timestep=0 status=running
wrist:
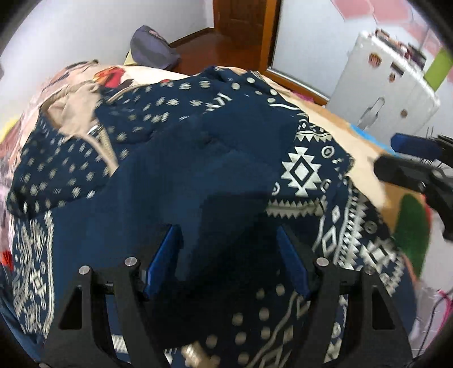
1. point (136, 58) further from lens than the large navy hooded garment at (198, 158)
yes
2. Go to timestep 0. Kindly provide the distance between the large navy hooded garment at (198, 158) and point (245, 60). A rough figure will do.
1.37 m
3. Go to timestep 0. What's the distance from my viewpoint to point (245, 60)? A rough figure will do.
1.12 m
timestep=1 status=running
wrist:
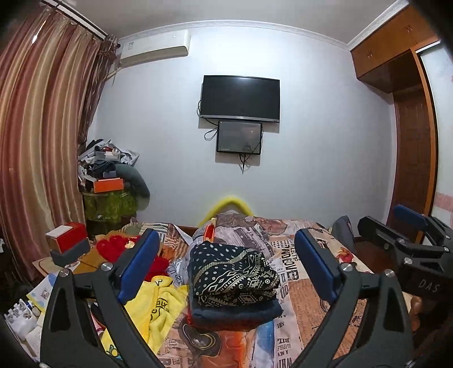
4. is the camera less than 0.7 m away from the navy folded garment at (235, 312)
yes
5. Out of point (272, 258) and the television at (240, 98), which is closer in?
point (272, 258)
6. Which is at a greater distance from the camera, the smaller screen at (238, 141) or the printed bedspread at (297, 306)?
the smaller screen
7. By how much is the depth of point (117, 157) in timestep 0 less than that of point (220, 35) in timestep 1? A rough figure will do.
1.22 m
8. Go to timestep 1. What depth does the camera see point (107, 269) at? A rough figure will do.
0.07 m
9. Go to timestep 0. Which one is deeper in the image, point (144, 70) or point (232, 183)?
point (144, 70)
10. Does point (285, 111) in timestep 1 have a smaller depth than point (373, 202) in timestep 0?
no
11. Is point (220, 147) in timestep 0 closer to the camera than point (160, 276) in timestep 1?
yes
